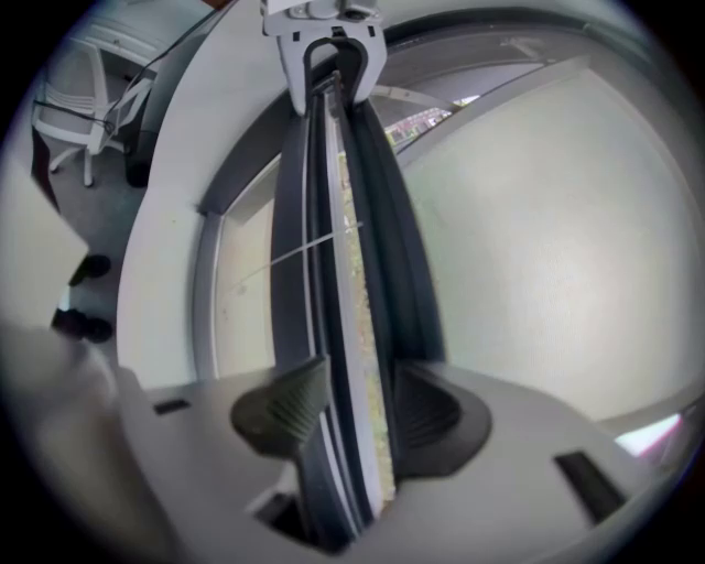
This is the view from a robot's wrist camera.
Given the surface at (x=350, y=365) and the surface at (x=286, y=165), the farther one from the lens is the surface at (x=286, y=165).
The distance from the camera to the surface at (x=500, y=293) is 0.277 meters.
From the viewpoint of this photo, the surface at (x=324, y=431) is 0.121 meters away.
Straight-line distance, the surface at (x=324, y=431) to the surface at (x=415, y=238): 0.187 meters.
The surface at (x=322, y=223) lies at roughly 0.170 meters from the camera.
The camera sees the surface at (x=415, y=238) at a depth of 0.113 meters.
Along the camera's viewing axis, the surface at (x=288, y=331) is 0.157 meters out.
Measured point to point, the surface at (x=500, y=293) and the surface at (x=322, y=223) are 0.361 meters apart.
